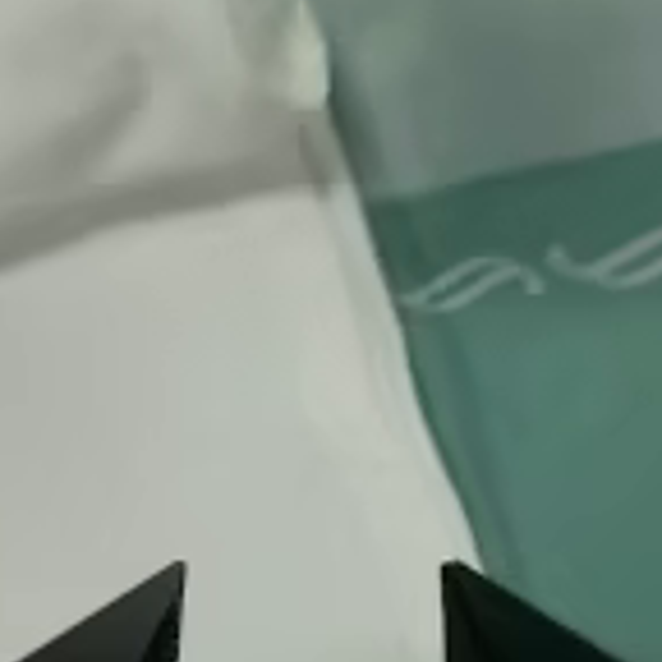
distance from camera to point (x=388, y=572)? 23.0 cm
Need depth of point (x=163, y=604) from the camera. 16.9 cm
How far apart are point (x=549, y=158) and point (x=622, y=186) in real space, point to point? 1.3 cm
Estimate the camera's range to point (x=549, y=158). 17.7 cm
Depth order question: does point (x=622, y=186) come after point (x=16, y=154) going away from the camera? No
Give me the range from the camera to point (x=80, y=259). 24.2 cm
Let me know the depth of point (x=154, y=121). 21.6 cm
